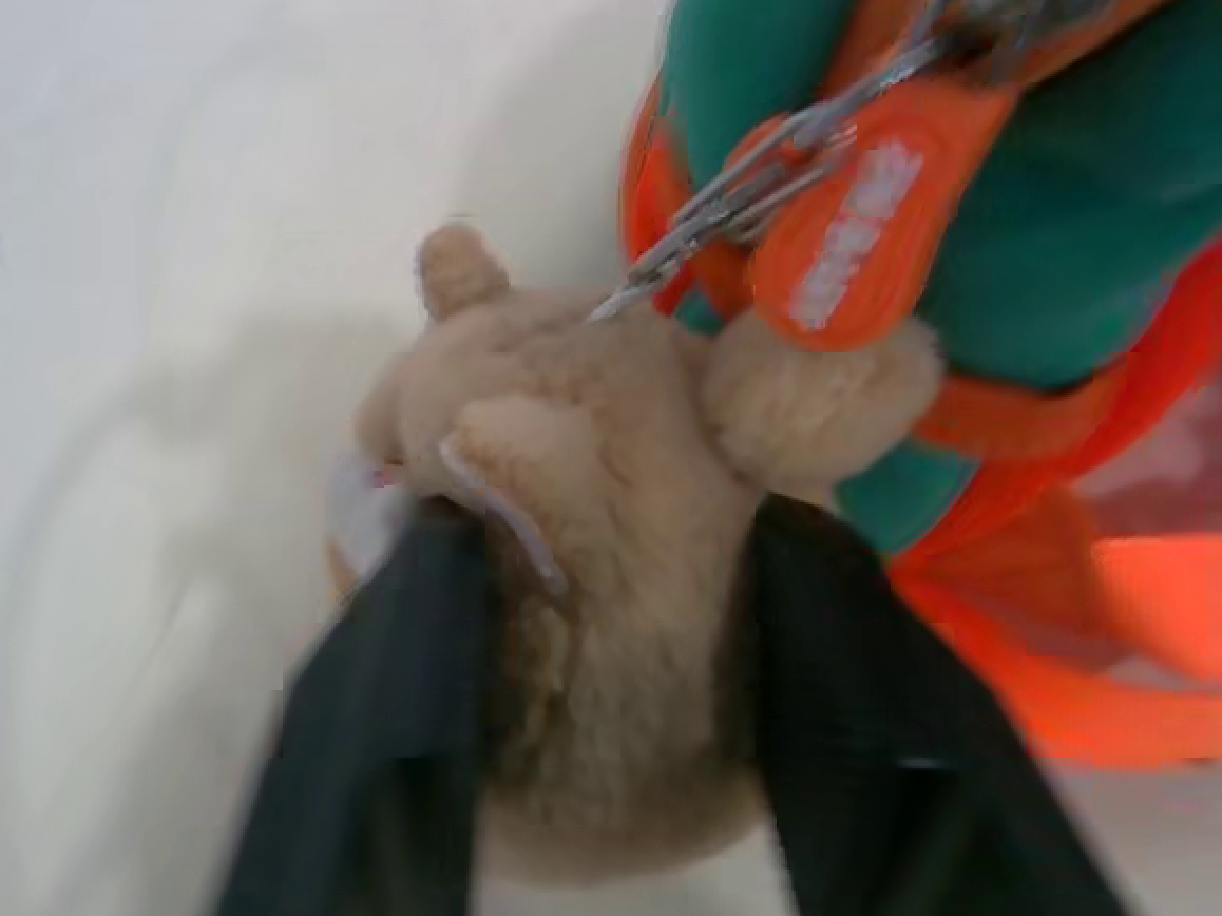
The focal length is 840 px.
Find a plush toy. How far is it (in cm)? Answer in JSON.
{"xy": [621, 444], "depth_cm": 8.0}
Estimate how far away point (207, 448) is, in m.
0.19
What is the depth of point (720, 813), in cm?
8.0
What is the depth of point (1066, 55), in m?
0.06
